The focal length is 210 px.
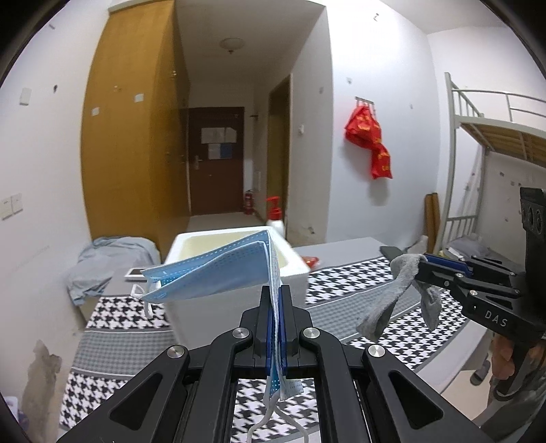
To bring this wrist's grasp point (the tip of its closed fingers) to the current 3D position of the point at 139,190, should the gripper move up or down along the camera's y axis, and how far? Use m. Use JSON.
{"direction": "up", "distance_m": 0.349}

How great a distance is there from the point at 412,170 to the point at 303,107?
124.4cm

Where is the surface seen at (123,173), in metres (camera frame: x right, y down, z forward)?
(-1.023, -0.427, 1.101)

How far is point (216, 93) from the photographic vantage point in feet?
10.206

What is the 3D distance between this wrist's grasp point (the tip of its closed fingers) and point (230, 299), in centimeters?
10.6

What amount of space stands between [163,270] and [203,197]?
3869 millimetres

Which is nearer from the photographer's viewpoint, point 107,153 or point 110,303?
point 110,303

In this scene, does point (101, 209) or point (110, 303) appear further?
point (101, 209)

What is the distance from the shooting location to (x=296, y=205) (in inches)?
84.00

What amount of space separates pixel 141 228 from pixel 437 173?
3012 mm

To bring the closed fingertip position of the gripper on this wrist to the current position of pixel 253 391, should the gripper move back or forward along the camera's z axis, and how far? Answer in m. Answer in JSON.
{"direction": "forward", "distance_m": 0.104}

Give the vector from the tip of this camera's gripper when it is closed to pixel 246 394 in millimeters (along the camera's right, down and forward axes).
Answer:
(-38, 182, 98)

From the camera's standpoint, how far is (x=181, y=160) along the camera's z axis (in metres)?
2.647

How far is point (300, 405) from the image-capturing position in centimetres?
21.2

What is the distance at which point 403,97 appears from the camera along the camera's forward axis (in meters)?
1.403

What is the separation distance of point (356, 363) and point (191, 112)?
4124mm

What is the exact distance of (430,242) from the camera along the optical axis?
1956mm

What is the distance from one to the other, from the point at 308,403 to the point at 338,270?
1.283ft

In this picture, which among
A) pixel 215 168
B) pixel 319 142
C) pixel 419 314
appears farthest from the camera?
pixel 215 168

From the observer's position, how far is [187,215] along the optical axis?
10.836ft

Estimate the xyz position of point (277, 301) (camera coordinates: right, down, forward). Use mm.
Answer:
(1, 33, 104)

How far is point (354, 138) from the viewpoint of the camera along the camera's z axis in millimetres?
1348

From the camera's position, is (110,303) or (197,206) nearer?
(110,303)

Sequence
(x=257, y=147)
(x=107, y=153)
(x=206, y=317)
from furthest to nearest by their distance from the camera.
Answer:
(x=257, y=147)
(x=107, y=153)
(x=206, y=317)

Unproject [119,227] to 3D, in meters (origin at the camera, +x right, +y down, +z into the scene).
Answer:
(-1.121, -0.070, 1.214)

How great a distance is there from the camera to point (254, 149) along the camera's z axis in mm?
3494

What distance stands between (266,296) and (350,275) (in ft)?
1.564
